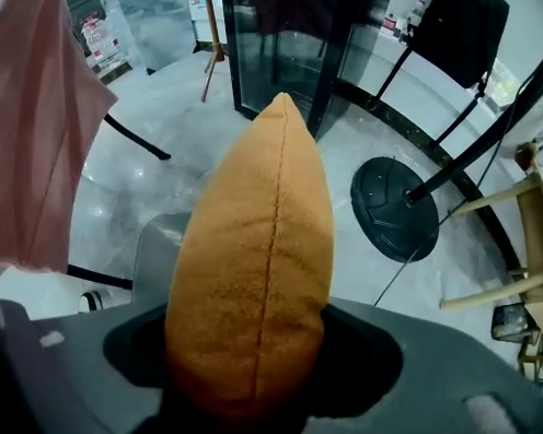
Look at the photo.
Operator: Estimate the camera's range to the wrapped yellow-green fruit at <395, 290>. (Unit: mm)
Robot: No wrapped yellow-green fruit visible
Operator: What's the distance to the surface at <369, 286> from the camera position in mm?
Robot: 460
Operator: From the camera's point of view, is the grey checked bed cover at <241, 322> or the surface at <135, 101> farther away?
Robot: Grey checked bed cover not visible
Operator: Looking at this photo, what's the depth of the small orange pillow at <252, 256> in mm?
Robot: 66
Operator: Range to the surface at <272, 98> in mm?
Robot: 506
